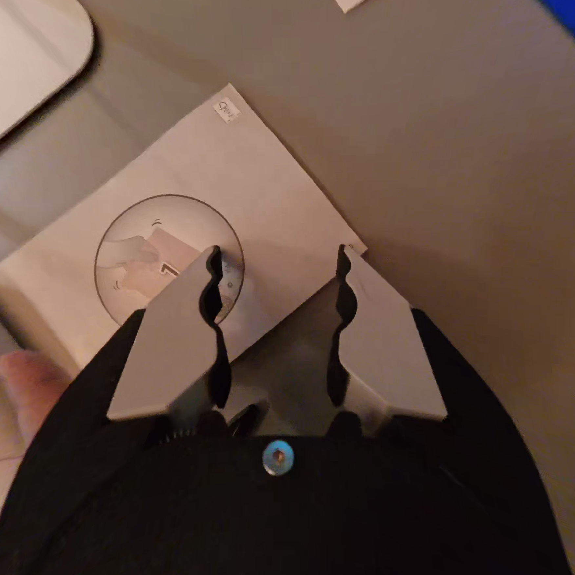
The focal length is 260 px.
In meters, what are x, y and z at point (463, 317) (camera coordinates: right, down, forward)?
(0.103, 0.017, 0.157)

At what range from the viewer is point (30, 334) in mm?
149

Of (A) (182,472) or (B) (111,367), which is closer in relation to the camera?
(A) (182,472)

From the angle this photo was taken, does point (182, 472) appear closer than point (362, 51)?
Yes

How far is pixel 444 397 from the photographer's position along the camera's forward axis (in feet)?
0.22

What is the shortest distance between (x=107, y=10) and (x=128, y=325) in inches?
7.91

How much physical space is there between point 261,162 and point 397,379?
13.4 cm

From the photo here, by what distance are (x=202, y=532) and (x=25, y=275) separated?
7.08 inches

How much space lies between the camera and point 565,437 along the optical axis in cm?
15.8

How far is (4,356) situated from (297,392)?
152mm

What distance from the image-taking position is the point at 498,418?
6.3cm

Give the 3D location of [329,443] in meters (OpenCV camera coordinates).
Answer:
(0.008, 0.031, 0.054)

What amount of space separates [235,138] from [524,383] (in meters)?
0.22

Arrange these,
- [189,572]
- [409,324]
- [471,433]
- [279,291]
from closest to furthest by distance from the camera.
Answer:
[189,572], [471,433], [409,324], [279,291]

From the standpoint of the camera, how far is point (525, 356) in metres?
0.16

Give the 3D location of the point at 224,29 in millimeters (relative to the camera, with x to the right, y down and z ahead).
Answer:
(-38, -157, 153)

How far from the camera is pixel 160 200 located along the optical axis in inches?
5.95

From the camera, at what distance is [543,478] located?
0.16m

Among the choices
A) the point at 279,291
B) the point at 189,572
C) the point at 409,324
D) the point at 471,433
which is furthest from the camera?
the point at 279,291

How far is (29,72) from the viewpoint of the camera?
147 millimetres

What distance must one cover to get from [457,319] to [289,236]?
0.360ft

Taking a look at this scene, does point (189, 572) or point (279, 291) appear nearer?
point (189, 572)

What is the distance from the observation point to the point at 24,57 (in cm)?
14.7
